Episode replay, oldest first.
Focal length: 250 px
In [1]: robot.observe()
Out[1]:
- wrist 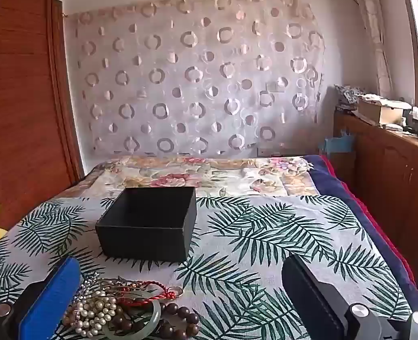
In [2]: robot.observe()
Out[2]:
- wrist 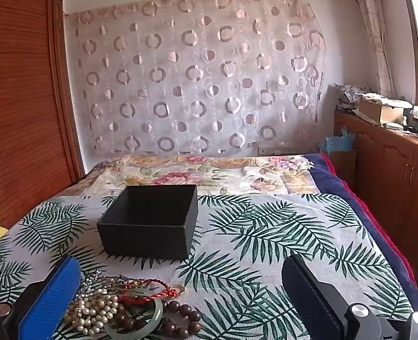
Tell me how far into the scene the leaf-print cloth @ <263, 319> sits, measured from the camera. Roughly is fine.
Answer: 0.2 m
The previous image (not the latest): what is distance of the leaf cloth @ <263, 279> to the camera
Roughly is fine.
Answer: 0.3 m
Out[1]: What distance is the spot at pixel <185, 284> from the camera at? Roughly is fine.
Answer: 0.3 m
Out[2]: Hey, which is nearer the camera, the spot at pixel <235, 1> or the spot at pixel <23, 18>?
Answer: the spot at pixel <23, 18>
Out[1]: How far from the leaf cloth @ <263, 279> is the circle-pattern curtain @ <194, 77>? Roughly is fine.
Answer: 2.0 m
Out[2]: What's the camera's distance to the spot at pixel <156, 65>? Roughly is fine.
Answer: 2.0 m
